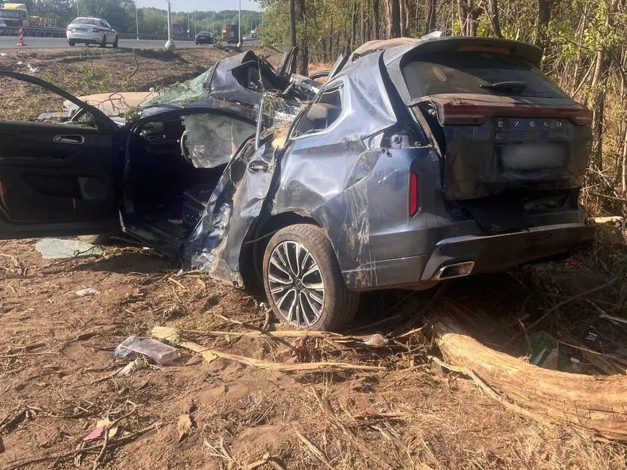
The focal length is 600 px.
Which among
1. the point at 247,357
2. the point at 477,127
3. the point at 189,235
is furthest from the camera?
the point at 189,235

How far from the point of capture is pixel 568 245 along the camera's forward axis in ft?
12.4

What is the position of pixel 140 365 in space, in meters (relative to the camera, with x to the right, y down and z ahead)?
(-1.10, 0.84, 3.88)

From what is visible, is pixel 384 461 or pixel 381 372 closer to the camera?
pixel 384 461

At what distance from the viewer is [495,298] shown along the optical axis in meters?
4.43

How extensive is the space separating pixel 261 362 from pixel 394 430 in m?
1.07

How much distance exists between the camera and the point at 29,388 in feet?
11.8

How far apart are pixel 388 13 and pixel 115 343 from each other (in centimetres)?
708

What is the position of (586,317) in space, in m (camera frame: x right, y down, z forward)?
(2.02, 0.61, 4.39)

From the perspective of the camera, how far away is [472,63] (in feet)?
12.6

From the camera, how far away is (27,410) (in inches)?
132

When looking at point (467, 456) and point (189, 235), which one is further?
point (189, 235)

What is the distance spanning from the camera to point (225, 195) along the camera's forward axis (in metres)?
5.26

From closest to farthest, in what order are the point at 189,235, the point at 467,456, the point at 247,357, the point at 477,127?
1. the point at 467,456
2. the point at 477,127
3. the point at 247,357
4. the point at 189,235

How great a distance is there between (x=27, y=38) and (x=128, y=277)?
119 ft

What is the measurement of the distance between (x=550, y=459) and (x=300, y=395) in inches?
53.8

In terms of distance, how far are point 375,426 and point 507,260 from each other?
1.21 metres

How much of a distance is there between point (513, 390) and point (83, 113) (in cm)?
550

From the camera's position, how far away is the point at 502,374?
127 inches

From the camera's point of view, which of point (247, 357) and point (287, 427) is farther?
point (247, 357)

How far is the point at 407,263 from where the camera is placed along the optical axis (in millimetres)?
3360

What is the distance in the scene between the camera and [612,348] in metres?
4.00

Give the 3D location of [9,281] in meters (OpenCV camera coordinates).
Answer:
(-2.72, 0.42, 5.49)
